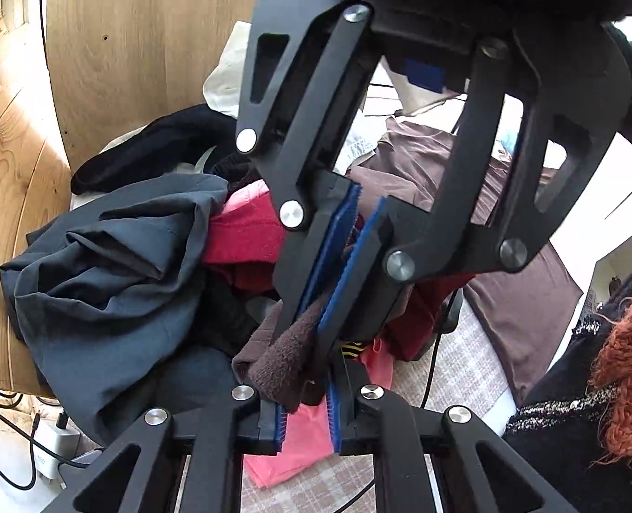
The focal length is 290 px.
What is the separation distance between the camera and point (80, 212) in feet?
0.630

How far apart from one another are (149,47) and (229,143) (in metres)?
0.187

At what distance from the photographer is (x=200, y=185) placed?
0.199 metres

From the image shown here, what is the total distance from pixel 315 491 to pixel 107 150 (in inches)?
18.68

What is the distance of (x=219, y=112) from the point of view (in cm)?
30.4

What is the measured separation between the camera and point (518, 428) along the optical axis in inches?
10.46

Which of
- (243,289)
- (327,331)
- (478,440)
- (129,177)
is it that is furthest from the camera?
(129,177)

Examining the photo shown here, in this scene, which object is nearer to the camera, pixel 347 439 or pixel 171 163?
pixel 347 439

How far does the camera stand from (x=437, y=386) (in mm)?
287

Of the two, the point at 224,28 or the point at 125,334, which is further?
the point at 224,28

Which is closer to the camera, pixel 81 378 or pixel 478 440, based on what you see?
pixel 478 440

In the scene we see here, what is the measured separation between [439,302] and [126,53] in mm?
455

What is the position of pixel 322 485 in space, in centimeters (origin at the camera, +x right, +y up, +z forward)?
(0.7, -21.1, 19.8)

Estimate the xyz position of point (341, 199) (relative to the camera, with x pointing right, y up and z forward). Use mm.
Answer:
(7, 16, 79)

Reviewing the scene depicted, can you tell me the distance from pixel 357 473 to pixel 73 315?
268 mm

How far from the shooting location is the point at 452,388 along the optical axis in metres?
0.291

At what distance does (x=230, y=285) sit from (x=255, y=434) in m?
0.134

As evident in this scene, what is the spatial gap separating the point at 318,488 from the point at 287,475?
1.41 inches

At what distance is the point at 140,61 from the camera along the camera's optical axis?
0.252 m

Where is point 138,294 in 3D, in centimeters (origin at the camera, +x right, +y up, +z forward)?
(-11.4, -2.5, 15.6)

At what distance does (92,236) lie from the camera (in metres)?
0.154

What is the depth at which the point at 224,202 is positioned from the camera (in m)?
0.195

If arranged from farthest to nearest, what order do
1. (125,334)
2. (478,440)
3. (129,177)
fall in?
(129,177) > (125,334) > (478,440)
